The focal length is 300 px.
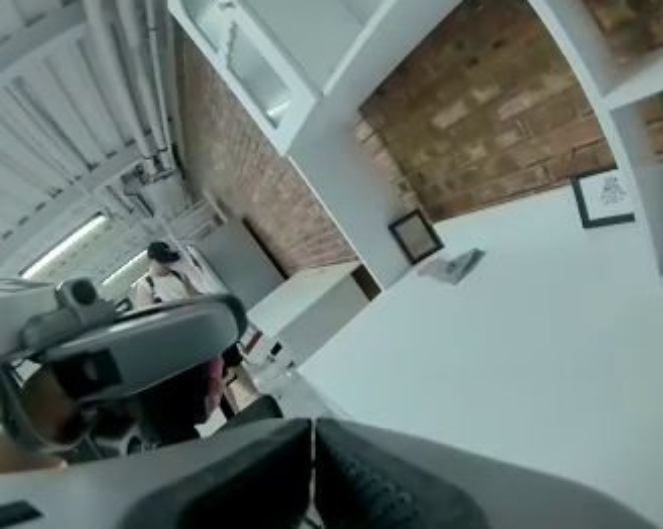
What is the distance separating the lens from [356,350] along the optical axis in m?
0.735

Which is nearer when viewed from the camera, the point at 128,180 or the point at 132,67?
the point at 132,67

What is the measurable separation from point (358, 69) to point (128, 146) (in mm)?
3333

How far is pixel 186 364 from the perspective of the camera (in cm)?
13.7

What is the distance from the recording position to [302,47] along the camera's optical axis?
1.926 ft

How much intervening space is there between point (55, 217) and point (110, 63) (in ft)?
6.938

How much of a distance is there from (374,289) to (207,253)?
1.732m

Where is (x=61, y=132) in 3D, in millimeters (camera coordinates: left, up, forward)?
(2215, 1121, 1918)

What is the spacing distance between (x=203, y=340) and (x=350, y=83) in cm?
63.9

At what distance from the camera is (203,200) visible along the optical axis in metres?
3.552

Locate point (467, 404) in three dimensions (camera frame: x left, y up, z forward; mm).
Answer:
(-195, -198, 392)

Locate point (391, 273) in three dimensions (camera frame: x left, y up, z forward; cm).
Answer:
(-18.9, -2.8, 96.2)

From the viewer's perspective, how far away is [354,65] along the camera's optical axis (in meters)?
0.516

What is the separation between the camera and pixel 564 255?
51.3 centimetres

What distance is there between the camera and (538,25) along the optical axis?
0.441m

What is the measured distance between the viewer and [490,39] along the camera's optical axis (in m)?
0.532

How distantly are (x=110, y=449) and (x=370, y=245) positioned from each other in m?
0.855

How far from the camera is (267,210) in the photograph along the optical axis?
2265 millimetres

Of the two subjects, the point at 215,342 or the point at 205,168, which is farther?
the point at 205,168

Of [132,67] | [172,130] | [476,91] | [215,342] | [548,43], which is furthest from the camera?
[172,130]

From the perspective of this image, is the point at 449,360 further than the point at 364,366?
No

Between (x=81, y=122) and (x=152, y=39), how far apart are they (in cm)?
119.5

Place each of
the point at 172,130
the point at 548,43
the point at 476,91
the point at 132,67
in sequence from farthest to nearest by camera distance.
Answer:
the point at 172,130, the point at 132,67, the point at 476,91, the point at 548,43
